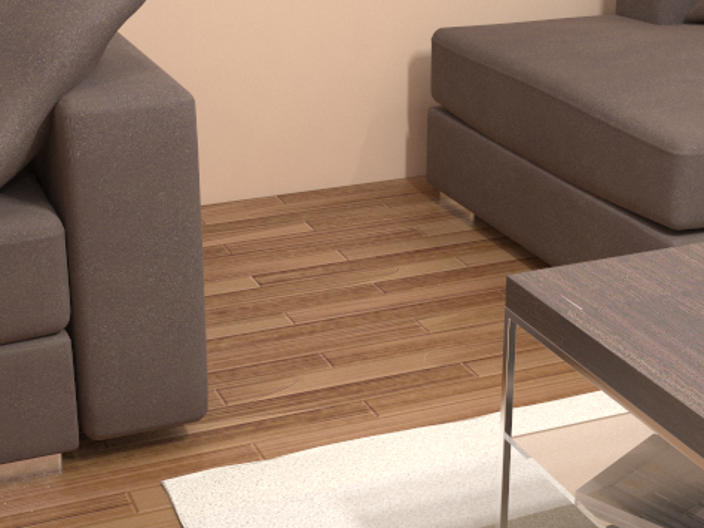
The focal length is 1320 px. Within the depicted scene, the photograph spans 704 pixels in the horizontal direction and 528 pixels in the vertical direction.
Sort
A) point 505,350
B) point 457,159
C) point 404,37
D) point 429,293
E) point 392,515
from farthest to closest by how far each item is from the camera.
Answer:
point 404,37 → point 457,159 → point 429,293 → point 392,515 → point 505,350

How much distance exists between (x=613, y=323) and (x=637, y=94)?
1363 millimetres

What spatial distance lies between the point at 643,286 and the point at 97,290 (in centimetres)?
103

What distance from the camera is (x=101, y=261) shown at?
249cm

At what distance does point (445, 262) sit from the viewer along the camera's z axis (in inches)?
145

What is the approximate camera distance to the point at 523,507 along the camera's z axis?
2511 millimetres

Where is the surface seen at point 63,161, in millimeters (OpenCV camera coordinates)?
(-533, -190, 2414)

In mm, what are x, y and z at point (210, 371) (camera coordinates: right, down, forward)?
(-327, 247, 3053)

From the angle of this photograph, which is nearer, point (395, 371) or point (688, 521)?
point (688, 521)

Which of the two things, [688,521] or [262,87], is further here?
[262,87]

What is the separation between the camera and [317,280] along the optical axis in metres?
3.55

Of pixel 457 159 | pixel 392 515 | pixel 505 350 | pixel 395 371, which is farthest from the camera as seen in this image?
pixel 457 159

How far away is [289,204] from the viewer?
13.5 ft

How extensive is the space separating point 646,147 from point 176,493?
4.31 feet

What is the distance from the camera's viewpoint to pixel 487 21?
4.28 meters

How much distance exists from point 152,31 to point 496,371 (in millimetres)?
1534

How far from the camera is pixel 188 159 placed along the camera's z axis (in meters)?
2.49

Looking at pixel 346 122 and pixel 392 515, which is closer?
pixel 392 515

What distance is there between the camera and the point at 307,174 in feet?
13.9

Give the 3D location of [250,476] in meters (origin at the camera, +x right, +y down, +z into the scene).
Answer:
(-0.20, 0.42, 2.60)

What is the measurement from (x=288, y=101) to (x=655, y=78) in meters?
1.26

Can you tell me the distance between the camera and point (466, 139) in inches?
151

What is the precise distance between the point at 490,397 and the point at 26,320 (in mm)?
1048
